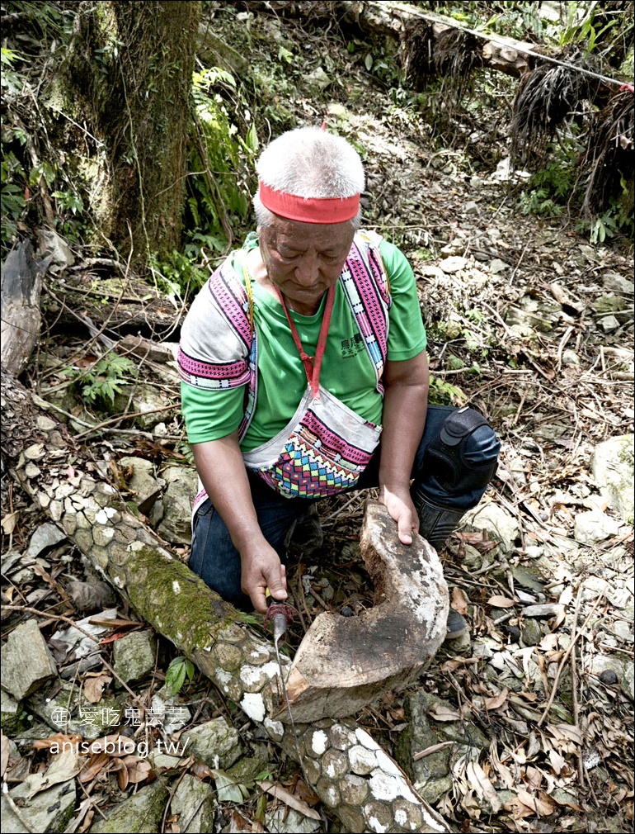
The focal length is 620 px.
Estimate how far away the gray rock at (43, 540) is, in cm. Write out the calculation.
Edge pixels: (25, 555), (62, 532)
True span: about 18.8 cm
Apparent span = sqrt((62 - 25)^2 + (555 - 532)^2) = 44 px
Distance from the camera = focal length * true span / apparent span = 620 * 18.8 / 44 = 264.9 cm
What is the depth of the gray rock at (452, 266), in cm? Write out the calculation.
Edge pixels: (438, 265), (467, 264)
True span: about 23.5 cm
Apparent span = sqrt((467 - 438)^2 + (265 - 264)^2) = 29 px
Distance from the camera = focal length * true span / apparent span = 620 * 23.5 / 29 = 502.4 cm
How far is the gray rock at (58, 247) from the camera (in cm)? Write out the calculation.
Edge pixels: (39, 230), (71, 266)
True span: about 29.2 cm
Apparent span = sqrt((71 - 39)^2 + (266 - 230)^2) = 48 px
Distance from the camera = focal length * true span / apparent span = 620 * 29.2 / 48 = 377.2 cm
